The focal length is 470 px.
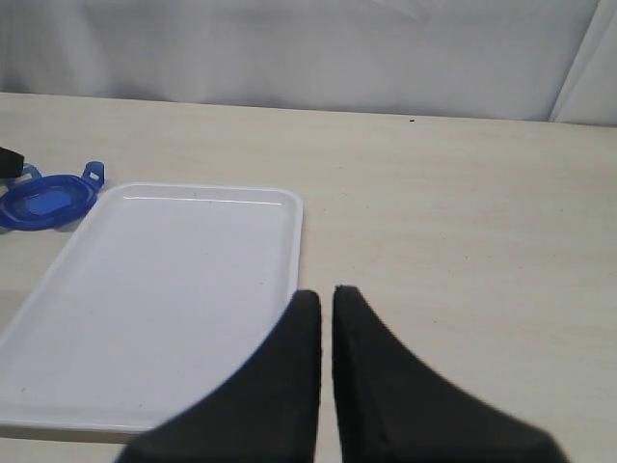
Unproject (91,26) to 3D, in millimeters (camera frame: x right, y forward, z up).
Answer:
(-315, 699, 273)

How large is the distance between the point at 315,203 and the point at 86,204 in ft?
0.777

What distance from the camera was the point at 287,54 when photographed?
69.5cm

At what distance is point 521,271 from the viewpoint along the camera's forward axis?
17.55 inches

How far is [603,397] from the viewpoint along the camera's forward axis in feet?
1.113

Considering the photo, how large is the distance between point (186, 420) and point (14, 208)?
495mm

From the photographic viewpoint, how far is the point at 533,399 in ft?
1.100

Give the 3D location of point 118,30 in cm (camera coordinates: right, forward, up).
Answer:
(-27.5, 69.8, 26.8)

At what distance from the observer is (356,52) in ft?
2.243

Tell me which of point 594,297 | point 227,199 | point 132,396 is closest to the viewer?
point 132,396

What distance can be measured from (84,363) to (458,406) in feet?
1.119

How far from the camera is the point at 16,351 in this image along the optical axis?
13.64 inches

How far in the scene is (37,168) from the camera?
0.558 meters

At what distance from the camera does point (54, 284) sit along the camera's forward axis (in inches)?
15.62

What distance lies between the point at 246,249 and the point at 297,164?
0.177 meters

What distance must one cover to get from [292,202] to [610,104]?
1.668 ft

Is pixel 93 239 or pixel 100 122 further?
pixel 100 122

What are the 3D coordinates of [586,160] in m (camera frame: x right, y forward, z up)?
(0.370, 0.636, 0.071)

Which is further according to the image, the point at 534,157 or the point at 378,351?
the point at 534,157

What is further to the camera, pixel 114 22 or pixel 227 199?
pixel 114 22

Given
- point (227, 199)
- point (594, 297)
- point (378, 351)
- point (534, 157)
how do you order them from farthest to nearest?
point (534, 157) > point (227, 199) > point (594, 297) > point (378, 351)

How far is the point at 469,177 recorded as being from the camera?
58.4cm

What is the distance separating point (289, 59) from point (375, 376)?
674 millimetres
